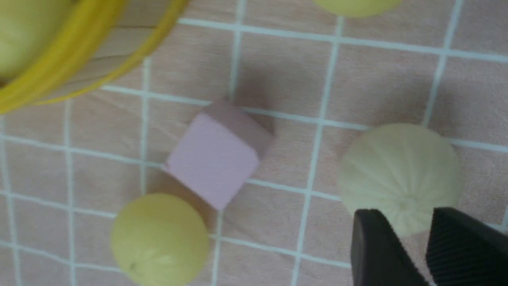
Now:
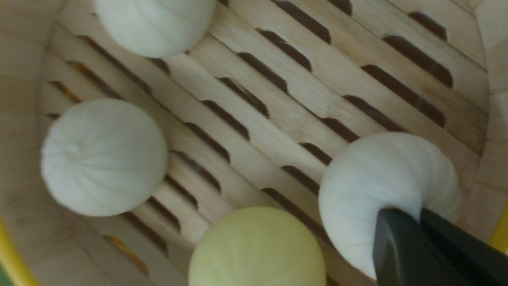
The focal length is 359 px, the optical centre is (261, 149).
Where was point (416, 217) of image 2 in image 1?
on the gripper
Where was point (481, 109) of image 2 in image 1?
out of view
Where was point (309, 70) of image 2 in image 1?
out of view
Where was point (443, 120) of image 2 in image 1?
out of view
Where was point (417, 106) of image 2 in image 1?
out of view
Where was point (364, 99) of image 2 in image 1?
out of view
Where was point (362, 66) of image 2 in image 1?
out of view
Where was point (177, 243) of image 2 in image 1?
out of view
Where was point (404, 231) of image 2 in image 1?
on the gripper
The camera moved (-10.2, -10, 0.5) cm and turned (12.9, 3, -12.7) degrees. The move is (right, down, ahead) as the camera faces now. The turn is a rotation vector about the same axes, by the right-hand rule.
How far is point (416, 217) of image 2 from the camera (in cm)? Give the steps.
In image 1: it moves with the camera, so can't triangulate
Estimated depth ≈ 9.8 cm
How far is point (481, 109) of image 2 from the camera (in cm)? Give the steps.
In image 1: out of view, so can't triangulate
Estimated depth ≈ 14.5 cm
